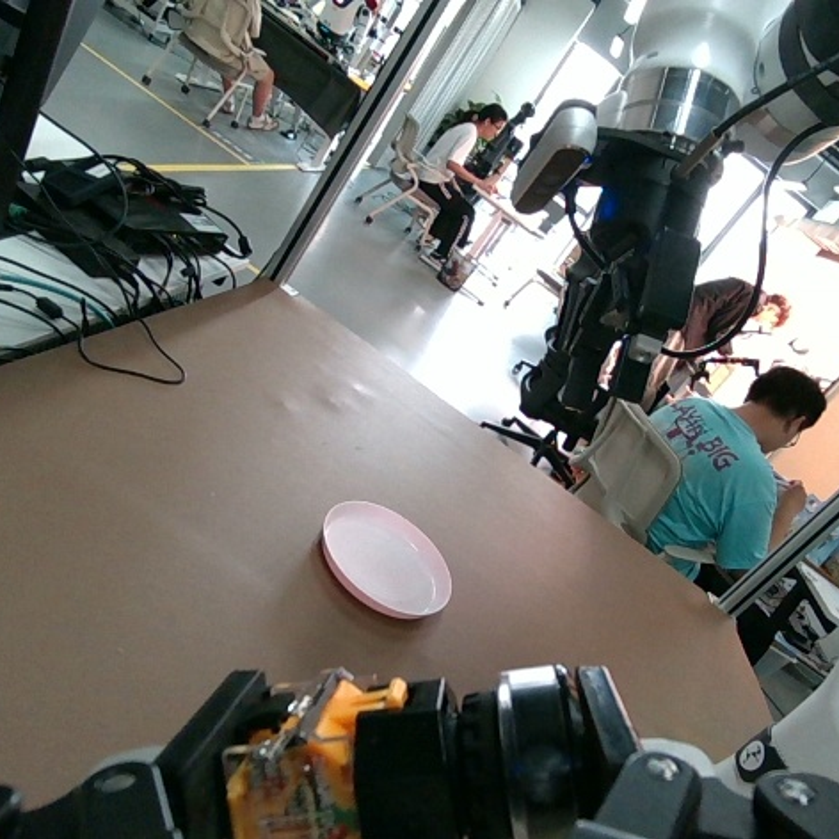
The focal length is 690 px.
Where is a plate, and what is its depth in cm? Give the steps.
Location: (384, 560)
Endpoints: (329, 513), (440, 608)
Apparent size = √((440 − 329)² + (608 − 513)²) = 146 px
Physical size ≈ 18.1 cm
Depth = focal length × physical size ÷ apparent size = 690 × 18.1 ÷ 146 = 85.5 cm
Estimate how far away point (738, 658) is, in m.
1.330
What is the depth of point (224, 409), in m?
0.922
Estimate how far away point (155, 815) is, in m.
0.100
